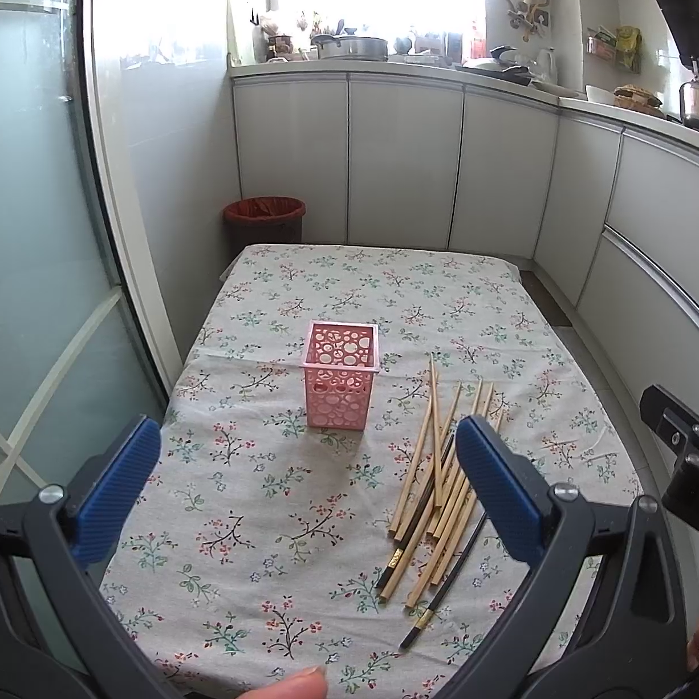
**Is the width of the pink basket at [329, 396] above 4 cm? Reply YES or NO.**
YES

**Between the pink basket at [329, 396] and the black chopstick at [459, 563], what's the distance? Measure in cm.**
Taking depth into account, the pink basket at [329, 396] and the black chopstick at [459, 563] are 22.0 cm apart.

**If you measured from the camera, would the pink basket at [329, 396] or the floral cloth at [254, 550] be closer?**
For the pink basket at [329, 396] versus the floral cloth at [254, 550], closer to the camera is the floral cloth.

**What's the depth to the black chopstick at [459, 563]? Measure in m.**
The estimated depth of the black chopstick at [459, 563] from the camera is 0.243 m.

